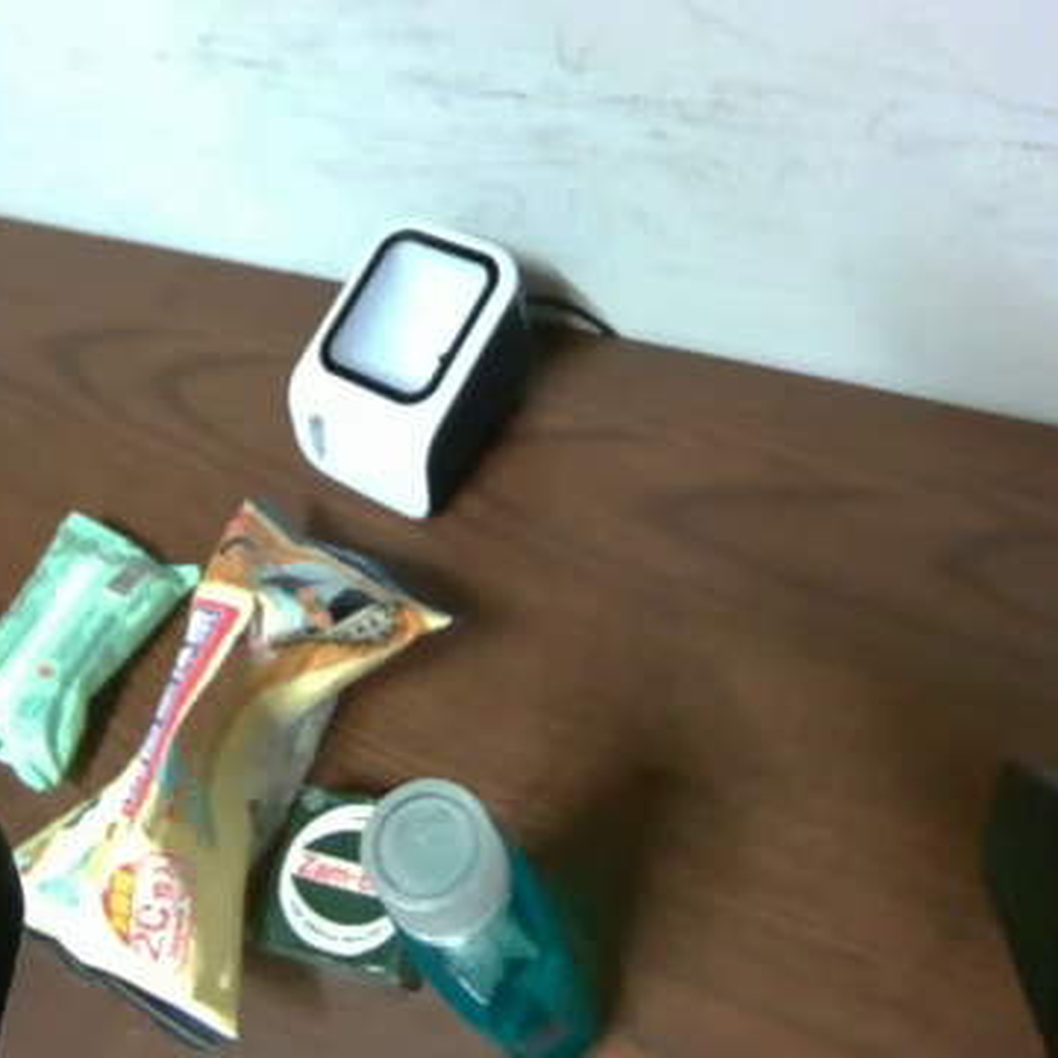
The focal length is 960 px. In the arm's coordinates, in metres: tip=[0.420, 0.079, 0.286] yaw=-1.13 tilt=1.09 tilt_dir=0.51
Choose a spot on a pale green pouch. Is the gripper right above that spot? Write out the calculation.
Pale green pouch: pixel (104, 589)
Going straight down, the gripper lands: below the picture
Offset right in the picture ≈ -0.213 m
Offset up in the picture ≈ 0.220 m
Picture right, in the arm's axes = (cos(yaw), sin(yaw)) = (cos(-1.13), sin(-1.13)) = (0.427, -0.904)
Picture up, in the arm's axes = (-sin(yaw), cos(yaw)) = (0.904, 0.427)
Move = offset right · picture right + offset up · picture up = -0.213 · (0.427, -0.904) + 0.220 · (0.904, 0.427) = (0.108, 0.286) m
Goal = tip + move = (0.420, 0.079) + (0.108, 0.286) = (0.528, 0.365) m
Distance to move = √(0.108² + 0.286²) = 0.306 m
Lined up (within 0.02 m)? 0.306 ≥ 0.02, so no
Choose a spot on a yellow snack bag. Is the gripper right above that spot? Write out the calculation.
Yellow snack bag: pixel (136, 865)
Going straight down, the gripper lands: below the picture
Offset right in the picture ≈ -0.146 m
Offset up in the picture ≈ 0.074 m
Picture right, in the arm's axes = (cos(yaw), sin(yaw)) = (cos(-1.13), sin(-1.13)) = (0.427, -0.904)
Picture up, in the arm's axes = (-sin(yaw), cos(yaw)) = (0.904, 0.427)
Move = offset right · picture right + offset up · picture up = -0.146 · (0.427, -0.904) + 0.074 · (0.904, 0.427) = (0.005, 0.164) m
Goal = tip + move = (0.420, 0.079) + (0.005, 0.164) = (0.425, 0.243) m
Distance to move = √(0.005² + 0.164²) = 0.164 m
Lined up (within 0.02 m)? 0.164 ≥ 0.02, so no
